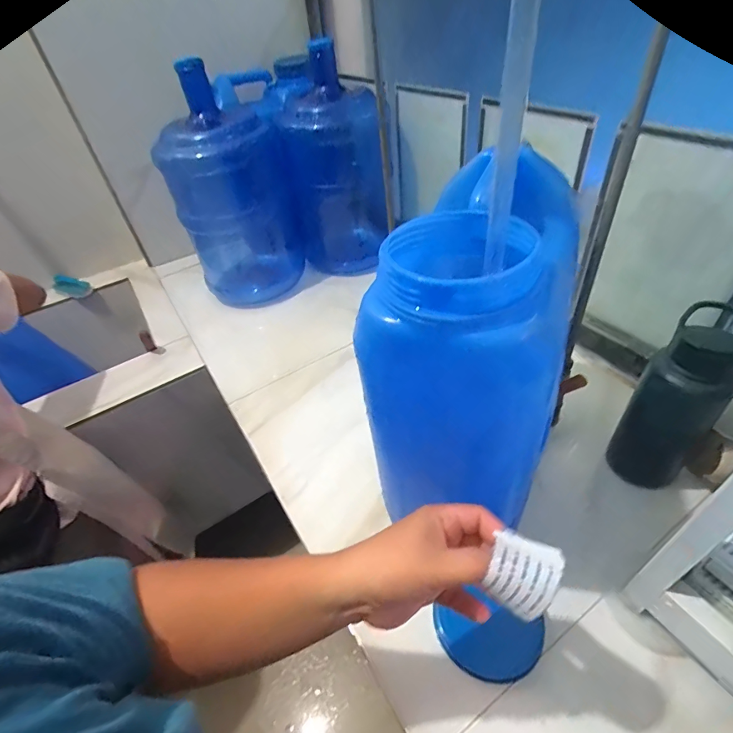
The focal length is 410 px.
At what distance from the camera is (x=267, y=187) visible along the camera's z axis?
34.64 inches

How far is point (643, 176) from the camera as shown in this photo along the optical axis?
1.869 ft

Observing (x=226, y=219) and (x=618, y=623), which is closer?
(x=618, y=623)

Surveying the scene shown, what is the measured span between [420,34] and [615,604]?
3.508 feet

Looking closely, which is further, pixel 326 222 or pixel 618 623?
pixel 326 222

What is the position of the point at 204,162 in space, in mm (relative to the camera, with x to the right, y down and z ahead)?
(-327, -413, 838)

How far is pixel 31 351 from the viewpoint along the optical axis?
1.002 meters

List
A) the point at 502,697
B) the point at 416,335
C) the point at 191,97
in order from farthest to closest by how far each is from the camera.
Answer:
the point at 191,97 → the point at 502,697 → the point at 416,335

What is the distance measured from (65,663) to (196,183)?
821 millimetres

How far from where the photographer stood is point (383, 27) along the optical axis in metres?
0.824

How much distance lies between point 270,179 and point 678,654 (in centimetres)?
98.0

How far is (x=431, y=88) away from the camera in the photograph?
964mm

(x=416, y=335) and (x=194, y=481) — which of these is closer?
(x=416, y=335)

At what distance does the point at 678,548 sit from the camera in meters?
0.385

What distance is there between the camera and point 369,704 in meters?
1.141

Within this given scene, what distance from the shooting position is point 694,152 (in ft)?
1.702

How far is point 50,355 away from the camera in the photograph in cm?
104.2

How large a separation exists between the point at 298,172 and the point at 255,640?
853 mm

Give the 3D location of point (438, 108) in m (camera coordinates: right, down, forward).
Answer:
(0.174, -0.624, 1.003)

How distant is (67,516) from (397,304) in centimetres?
72.7

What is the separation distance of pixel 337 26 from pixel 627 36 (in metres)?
0.825

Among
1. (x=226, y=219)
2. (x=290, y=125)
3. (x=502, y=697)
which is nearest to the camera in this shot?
(x=502, y=697)

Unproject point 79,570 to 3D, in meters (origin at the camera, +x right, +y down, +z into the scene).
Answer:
(-0.230, 0.164, 0.333)
